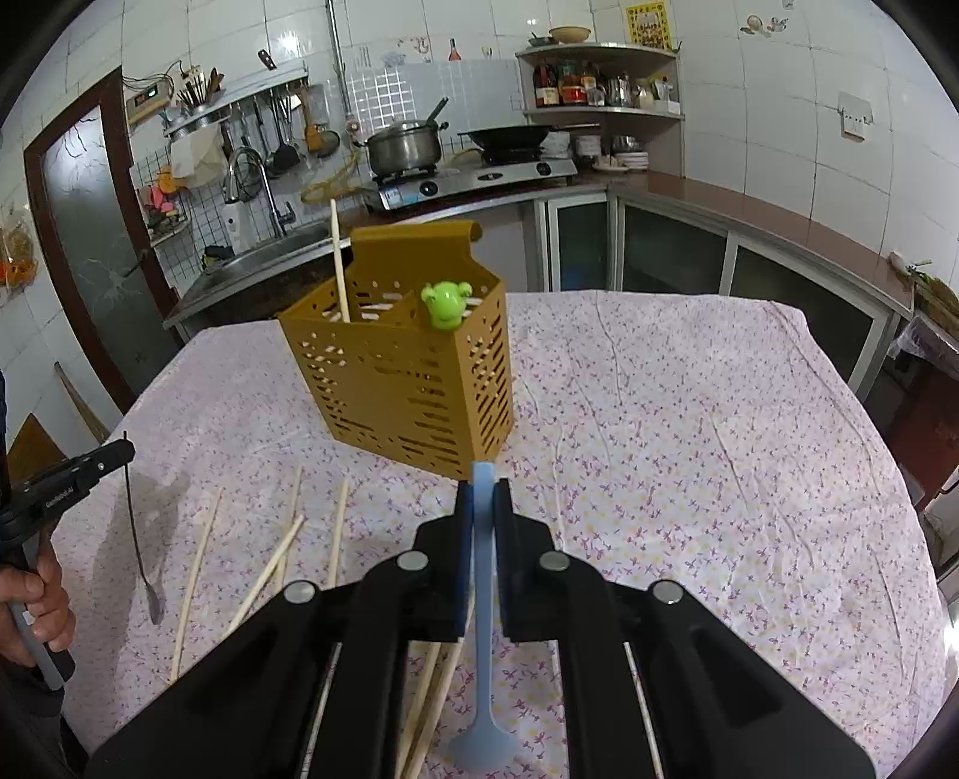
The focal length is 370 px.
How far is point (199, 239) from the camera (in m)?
1.084
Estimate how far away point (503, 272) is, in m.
1.259
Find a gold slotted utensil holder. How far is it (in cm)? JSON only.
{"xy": [408, 384], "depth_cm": 22.7}
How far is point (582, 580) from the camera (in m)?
0.065
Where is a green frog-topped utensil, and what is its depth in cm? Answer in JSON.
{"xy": [445, 306], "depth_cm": 17.0}
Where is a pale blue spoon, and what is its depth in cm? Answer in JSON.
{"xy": [483, 606], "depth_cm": 11.3}
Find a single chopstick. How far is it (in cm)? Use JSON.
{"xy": [339, 264], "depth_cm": 28.5}
